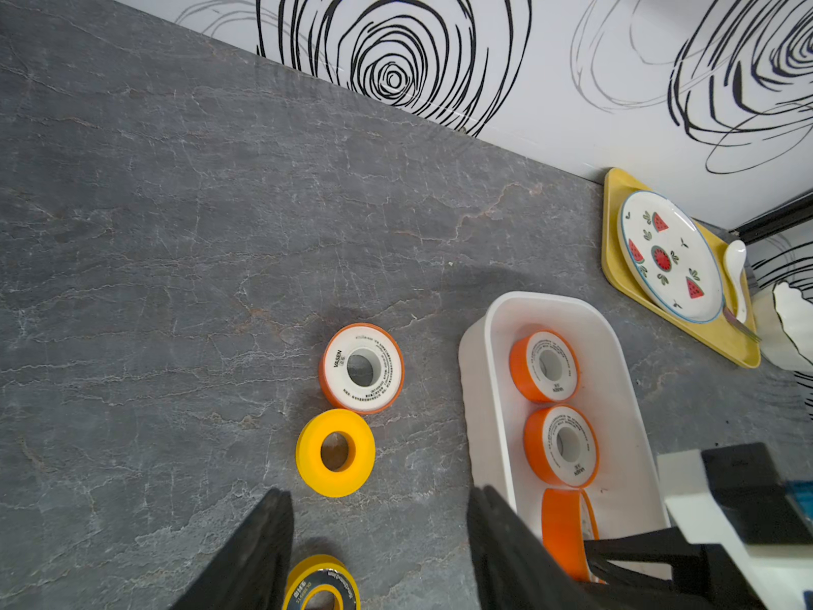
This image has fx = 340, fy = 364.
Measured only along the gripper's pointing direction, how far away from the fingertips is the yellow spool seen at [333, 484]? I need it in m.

0.104 m.

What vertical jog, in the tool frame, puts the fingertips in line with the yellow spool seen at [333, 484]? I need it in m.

0.129 m down.

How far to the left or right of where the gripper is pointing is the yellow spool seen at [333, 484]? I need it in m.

0.033 m to the left.

